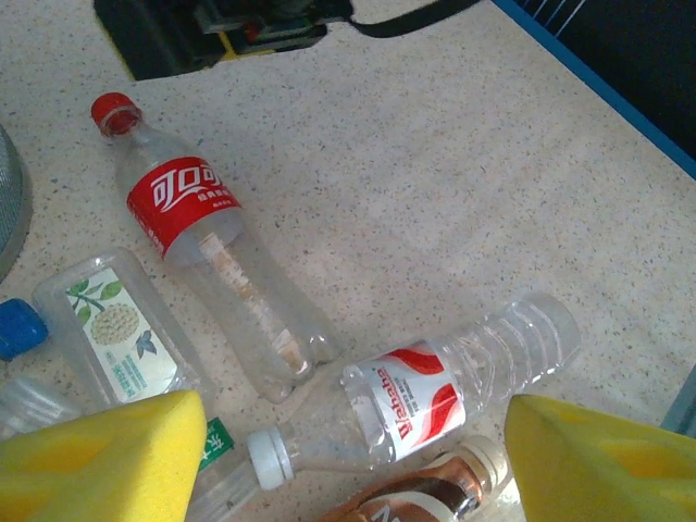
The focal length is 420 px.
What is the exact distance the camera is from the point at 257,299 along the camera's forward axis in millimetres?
271

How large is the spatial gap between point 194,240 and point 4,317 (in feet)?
0.357

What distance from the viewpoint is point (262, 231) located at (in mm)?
329

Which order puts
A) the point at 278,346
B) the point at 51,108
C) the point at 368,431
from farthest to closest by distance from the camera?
the point at 51,108 > the point at 278,346 > the point at 368,431

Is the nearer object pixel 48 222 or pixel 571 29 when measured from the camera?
pixel 48 222

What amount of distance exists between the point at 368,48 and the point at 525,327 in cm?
31.6

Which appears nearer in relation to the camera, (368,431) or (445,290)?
(368,431)

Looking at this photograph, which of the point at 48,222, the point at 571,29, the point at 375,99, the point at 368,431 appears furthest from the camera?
the point at 571,29

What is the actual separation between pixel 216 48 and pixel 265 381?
0.193 m

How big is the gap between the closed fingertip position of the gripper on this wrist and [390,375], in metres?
0.156

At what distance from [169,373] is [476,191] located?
29.5 cm

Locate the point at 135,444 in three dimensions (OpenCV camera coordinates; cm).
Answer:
(-3.4, 2.9, 6.7)

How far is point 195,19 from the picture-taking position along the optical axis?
184mm

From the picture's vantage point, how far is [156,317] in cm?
23.6

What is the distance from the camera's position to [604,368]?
0.345 meters

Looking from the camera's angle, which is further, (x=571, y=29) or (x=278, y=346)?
(x=571, y=29)

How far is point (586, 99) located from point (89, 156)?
1.636 ft

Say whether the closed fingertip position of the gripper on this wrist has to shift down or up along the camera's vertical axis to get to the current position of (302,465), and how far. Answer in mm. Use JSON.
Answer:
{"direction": "down", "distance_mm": 80}

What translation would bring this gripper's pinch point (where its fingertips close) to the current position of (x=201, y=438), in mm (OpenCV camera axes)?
(-34, 5, 0)

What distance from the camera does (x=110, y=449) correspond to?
0.217 feet

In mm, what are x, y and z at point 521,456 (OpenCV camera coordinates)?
(35, 40, 85)

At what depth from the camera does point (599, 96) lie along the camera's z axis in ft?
1.599

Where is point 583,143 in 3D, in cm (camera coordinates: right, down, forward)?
(24.8, -12.4, 44.2)

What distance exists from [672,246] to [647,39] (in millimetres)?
227

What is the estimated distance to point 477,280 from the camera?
352 millimetres

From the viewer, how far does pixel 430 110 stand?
41.3 centimetres

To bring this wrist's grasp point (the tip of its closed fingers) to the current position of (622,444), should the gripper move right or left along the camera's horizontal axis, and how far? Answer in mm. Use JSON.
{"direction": "right", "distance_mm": 43}
